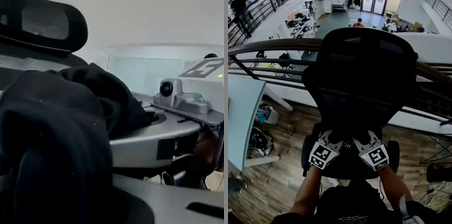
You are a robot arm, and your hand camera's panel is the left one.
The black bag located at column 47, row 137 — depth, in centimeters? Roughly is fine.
7 cm.
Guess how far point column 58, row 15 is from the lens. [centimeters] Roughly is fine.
27 cm.
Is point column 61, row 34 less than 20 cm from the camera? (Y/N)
N.
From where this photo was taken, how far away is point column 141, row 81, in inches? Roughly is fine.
188 in.
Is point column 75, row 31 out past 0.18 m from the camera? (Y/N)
Y.
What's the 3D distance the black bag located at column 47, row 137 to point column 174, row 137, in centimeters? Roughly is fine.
11 cm.
